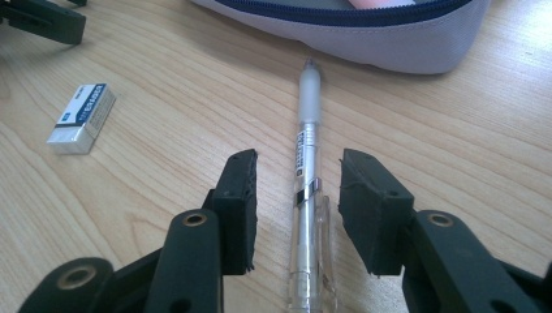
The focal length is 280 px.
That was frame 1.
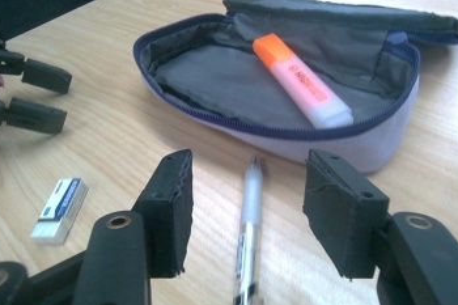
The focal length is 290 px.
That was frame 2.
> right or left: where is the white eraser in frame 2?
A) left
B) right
A) left
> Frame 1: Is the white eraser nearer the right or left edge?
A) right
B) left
B) left
